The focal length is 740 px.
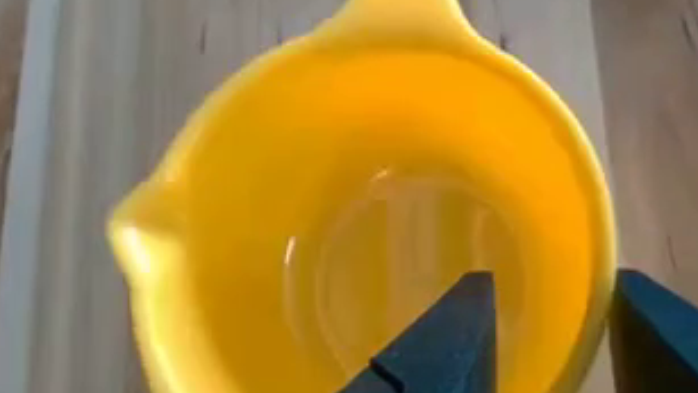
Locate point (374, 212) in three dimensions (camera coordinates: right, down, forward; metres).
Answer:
(0.005, 0.003, 0.144)

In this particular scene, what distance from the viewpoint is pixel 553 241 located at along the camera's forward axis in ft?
0.38

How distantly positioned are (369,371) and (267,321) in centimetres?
6.5

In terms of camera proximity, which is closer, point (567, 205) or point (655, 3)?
point (567, 205)

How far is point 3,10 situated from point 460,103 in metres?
0.13

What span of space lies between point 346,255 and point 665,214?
6.2 centimetres

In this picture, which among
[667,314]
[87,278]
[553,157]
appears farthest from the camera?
[87,278]

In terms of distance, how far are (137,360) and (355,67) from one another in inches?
3.11

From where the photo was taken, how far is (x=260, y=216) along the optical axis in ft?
0.44

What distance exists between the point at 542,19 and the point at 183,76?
0.267ft

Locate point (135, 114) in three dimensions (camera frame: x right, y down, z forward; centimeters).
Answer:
(-4.6, -1.9, 17.6)

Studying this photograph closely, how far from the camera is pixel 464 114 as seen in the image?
12.1cm

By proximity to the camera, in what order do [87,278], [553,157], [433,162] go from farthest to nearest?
1. [87,278]
2. [433,162]
3. [553,157]

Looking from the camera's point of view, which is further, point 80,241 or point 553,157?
point 80,241

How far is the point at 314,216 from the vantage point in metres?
0.14

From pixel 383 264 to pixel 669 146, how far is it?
2.39 inches

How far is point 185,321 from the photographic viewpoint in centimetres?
12.4

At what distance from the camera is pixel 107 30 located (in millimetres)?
185

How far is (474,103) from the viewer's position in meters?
0.12

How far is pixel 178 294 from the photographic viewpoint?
0.12 metres

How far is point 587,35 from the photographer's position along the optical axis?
14.8cm

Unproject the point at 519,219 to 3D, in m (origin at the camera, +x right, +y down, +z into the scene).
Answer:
(0.030, 0.004, 0.127)

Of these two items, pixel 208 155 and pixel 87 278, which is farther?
pixel 87 278
